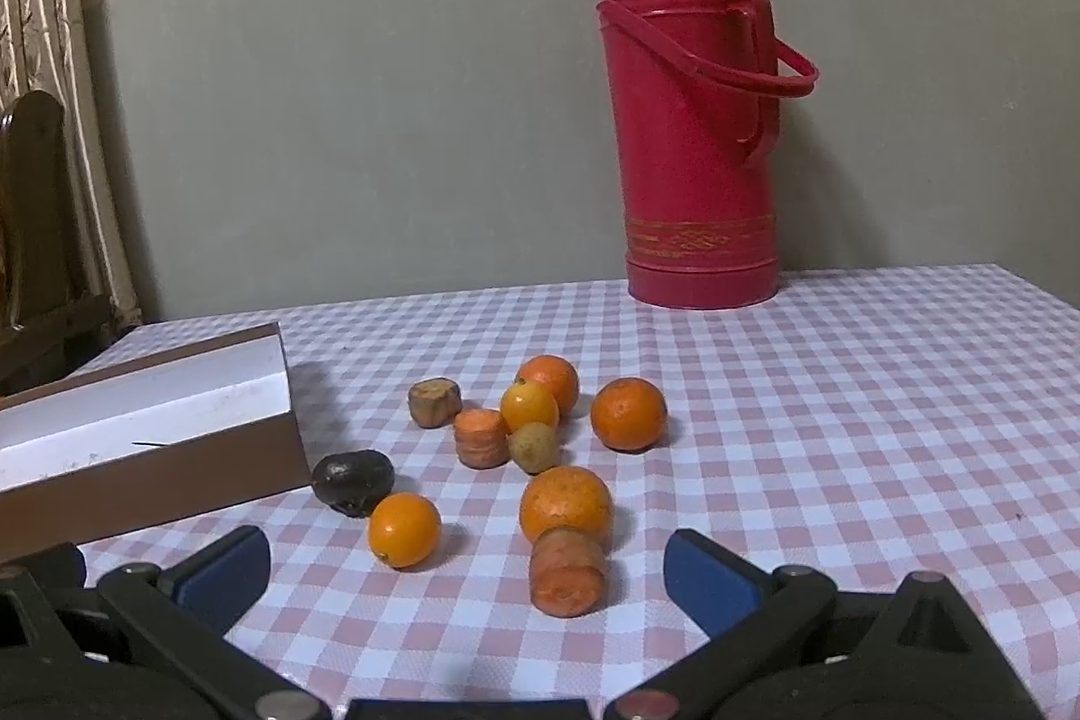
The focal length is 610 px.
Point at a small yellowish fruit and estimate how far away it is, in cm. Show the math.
Pixel: (535, 449)
Opposite edges: (510, 453), (559, 443)
Size in the image = sqrt((559 - 510)^2 + (453 - 443)^2) = 50 px
Physical size: about 2.5 cm
Distance = focal length * physical size / size in the image = 610 * 2.5 / 50 = 30.5 cm
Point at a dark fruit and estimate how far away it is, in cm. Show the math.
Pixel: (354, 480)
Opposite edges: (313, 490), (395, 480)
Size in the image = sqrt((395 - 313)^2 + (490 - 480)^2) = 83 px
Physical size: about 4.1 cm
Distance = focal length * physical size / size in the image = 610 * 4.1 / 83 = 30.1 cm
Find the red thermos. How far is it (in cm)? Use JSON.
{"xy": [693, 120], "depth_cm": 44.8}
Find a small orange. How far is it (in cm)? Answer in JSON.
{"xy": [405, 531], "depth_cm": 24.9}
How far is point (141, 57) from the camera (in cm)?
69.3
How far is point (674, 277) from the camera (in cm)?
51.5
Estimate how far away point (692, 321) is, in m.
0.488
